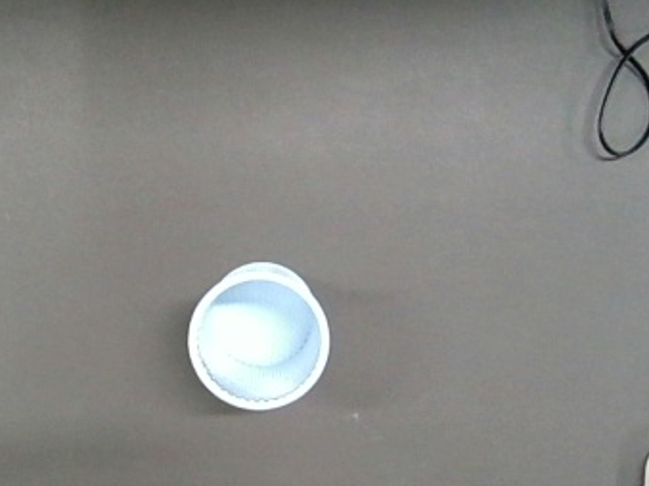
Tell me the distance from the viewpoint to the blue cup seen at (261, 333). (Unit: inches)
22.2 inches

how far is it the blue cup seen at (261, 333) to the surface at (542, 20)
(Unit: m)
0.310 metres

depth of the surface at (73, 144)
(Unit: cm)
55.2 centimetres

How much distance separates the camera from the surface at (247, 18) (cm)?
56.1 centimetres

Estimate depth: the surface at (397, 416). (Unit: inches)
22.9 inches

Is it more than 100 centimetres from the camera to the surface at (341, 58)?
no

